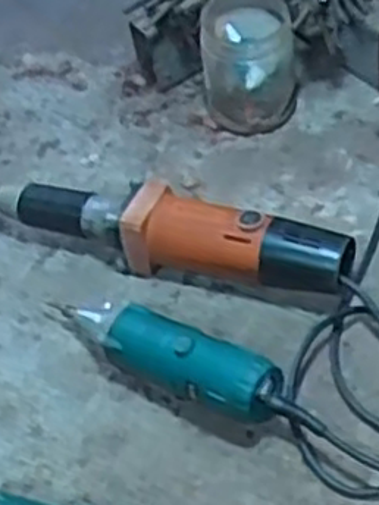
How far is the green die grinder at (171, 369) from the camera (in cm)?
75.0
